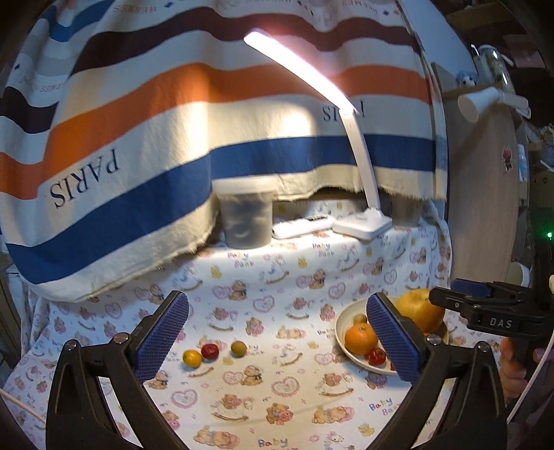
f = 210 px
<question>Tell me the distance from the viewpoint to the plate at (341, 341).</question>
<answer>279 millimeters</answer>
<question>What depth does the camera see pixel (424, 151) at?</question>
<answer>303 millimeters</answer>
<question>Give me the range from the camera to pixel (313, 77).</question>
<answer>226 millimeters</answer>
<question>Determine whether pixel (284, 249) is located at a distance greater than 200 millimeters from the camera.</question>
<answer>Yes</answer>
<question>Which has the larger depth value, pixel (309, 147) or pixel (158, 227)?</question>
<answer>Pixel (309, 147)</answer>
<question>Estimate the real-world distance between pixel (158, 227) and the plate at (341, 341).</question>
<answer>303 millimeters</answer>
